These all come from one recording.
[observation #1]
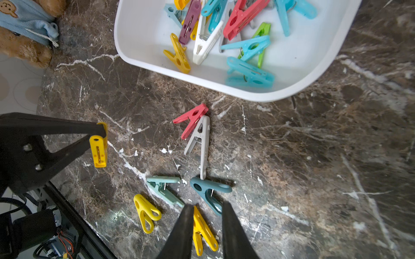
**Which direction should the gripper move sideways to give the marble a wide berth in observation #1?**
left

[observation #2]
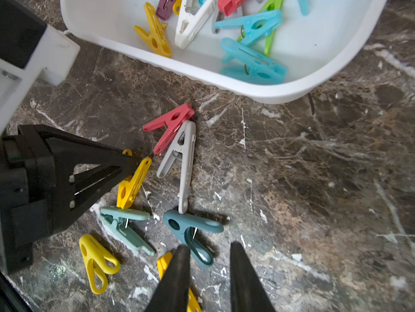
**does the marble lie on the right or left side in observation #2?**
right

